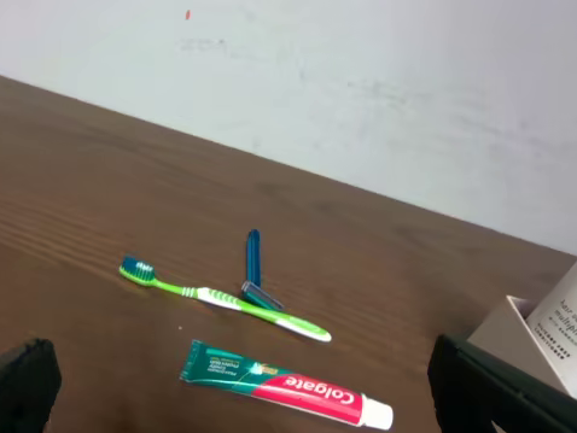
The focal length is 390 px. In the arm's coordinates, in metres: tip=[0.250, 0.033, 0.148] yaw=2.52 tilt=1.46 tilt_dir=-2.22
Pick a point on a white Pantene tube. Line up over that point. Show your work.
White Pantene tube: at (573, 319)
Where the gripper would land: below the picture
Gap right in the picture ~ 0.229 m
Gap up in the picture ~ 0.108 m
Picture right, in the arm's axes = (cos(yaw), sin(yaw)) = (cos(2.52), sin(2.52)) = (-0.813, 0.582)
Picture up, in the arm's axes = (-sin(yaw), cos(yaw)) = (-0.582, -0.813)
Move = gap right * picture right + gap up * picture up = 0.229 * (-0.813, 0.582) + 0.108 * (-0.582, -0.813) = (-0.249, 0.045) m
Target = tip + move = (0.250, 0.033) + (-0.249, 0.045) = (0.001, 0.078) m
Length of the move = sqrt((-0.249)**2 + 0.045**2) = 0.253 m
Lined up before moving (within 0.02 m)? 0.253 >= 0.02, so no
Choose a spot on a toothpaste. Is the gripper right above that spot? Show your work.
Toothpaste: at (216, 368)
Where the gripper would land: below the picture
Gap right in the picture ~ 0.029 m
Gap up in the picture ~ 0.108 m
Picture right, in the arm's axes = (cos(yaw), sin(yaw)) = (cos(2.52), sin(2.52)) = (-0.813, 0.582)
Picture up, in the arm's axes = (-sin(yaw), cos(yaw)) = (-0.582, -0.813)
Move = gap right * picture right + gap up * picture up = 0.029 * (-0.813, 0.582) + 0.108 * (-0.582, -0.813) = (-0.086, -0.071) m
Target = tip + move = (0.250, 0.033) + (-0.086, -0.071) = (0.164, -0.038) m
Length of the move = sqrt((-0.086)**2 + (-0.071)**2) = 0.112 m
Lined up (within 0.02 m)? 0.112 >= 0.02, so no
